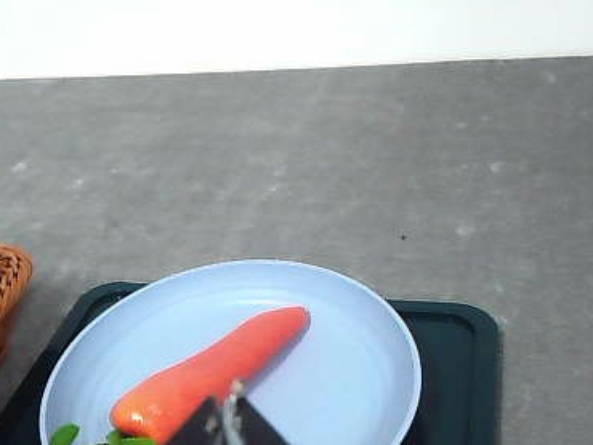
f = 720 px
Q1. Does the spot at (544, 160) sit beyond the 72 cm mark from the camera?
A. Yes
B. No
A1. B

